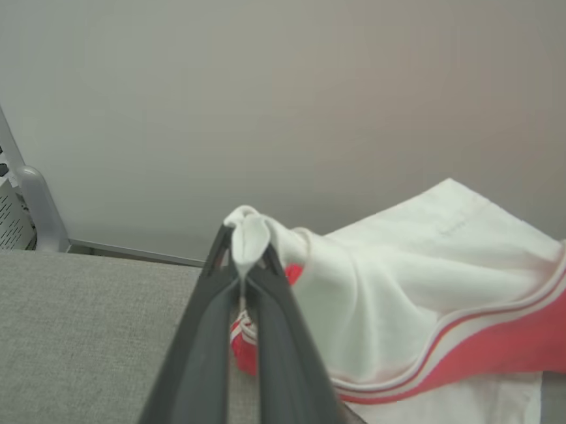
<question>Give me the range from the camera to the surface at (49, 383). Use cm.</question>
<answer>15.3</answer>
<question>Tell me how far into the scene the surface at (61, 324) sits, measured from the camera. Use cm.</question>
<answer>18.1</answer>
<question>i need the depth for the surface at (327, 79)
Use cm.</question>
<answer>31.2</answer>
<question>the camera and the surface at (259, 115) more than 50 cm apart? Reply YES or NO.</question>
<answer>NO</answer>
